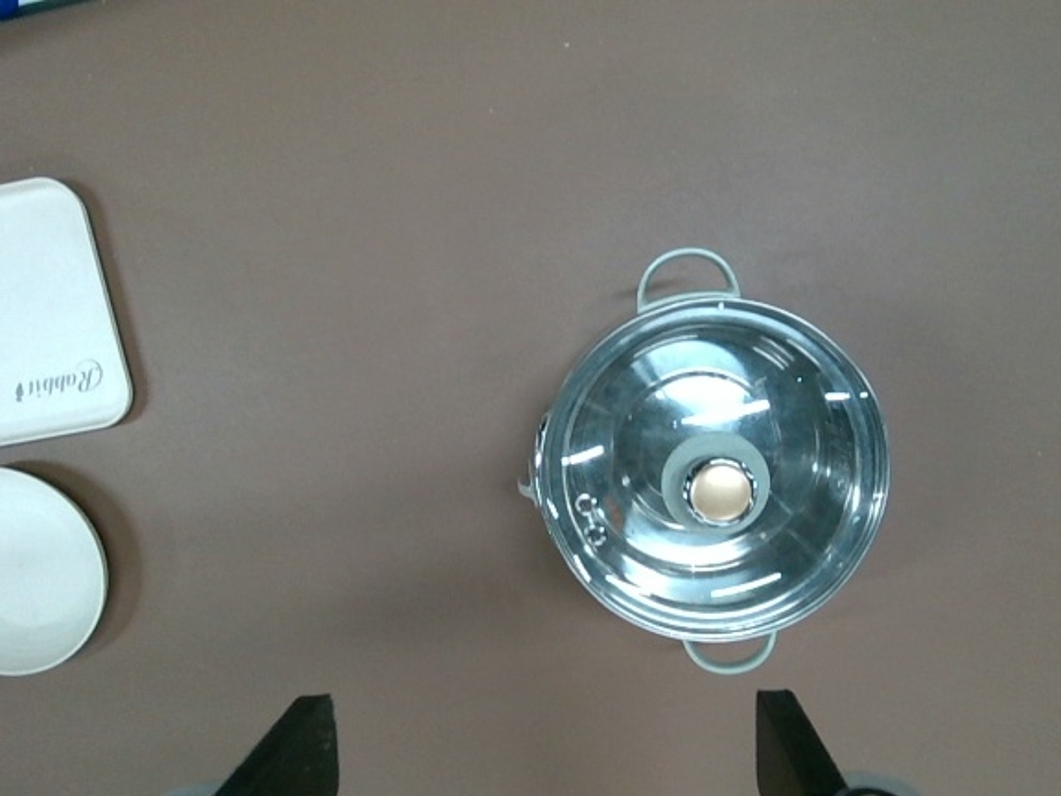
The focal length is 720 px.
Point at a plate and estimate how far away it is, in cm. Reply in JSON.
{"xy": [43, 568], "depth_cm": 66.6}
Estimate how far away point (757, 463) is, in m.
0.457
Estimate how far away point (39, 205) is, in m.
0.618
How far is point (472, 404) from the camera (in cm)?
62.8
